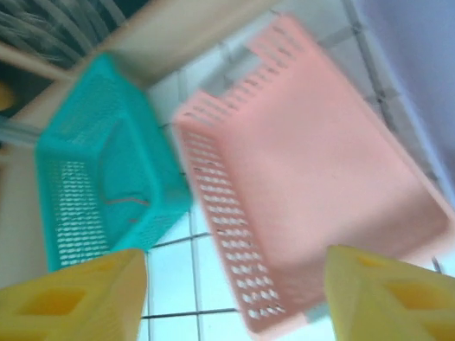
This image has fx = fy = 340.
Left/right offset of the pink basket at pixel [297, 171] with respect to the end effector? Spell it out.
Right eighty-three millimetres
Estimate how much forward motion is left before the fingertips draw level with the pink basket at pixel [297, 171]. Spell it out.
Two hundred eighty-eight millimetres
